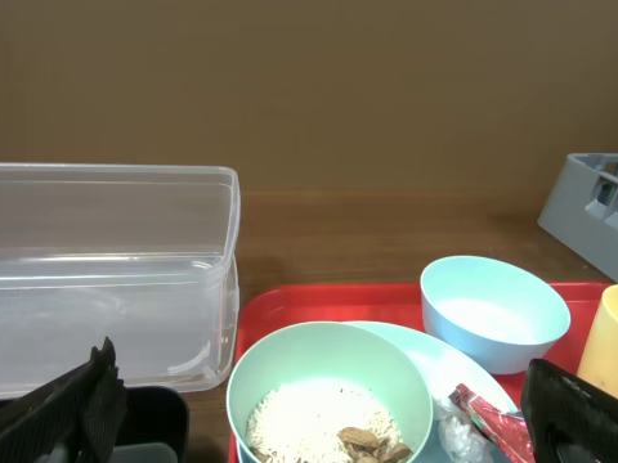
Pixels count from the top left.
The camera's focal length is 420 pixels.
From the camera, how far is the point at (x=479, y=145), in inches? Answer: 25 in
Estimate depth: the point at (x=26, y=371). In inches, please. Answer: 11 in
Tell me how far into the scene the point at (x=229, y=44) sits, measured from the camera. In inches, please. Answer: 20 in
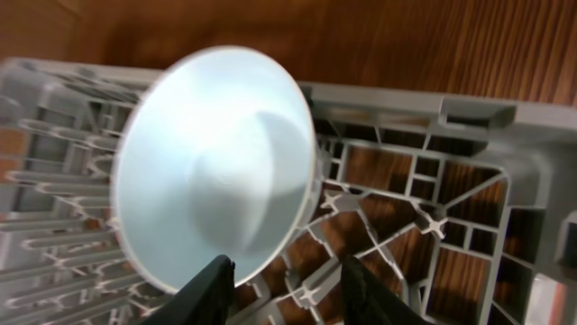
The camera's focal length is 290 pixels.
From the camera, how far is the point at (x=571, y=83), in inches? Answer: 8 in
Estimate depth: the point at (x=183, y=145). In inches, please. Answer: 7 in
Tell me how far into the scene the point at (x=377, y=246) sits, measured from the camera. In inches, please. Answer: 8 in
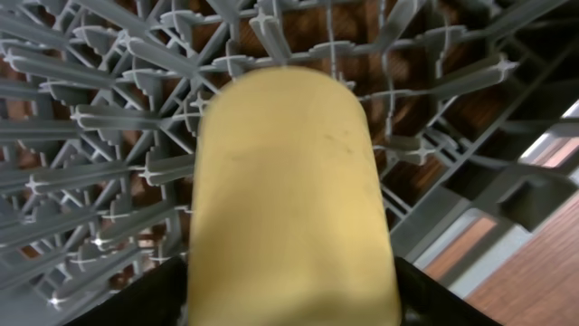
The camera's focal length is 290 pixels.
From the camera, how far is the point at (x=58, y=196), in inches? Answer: 10 in
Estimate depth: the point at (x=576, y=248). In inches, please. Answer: 9 in
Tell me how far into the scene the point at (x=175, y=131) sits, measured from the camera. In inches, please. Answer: 10 in
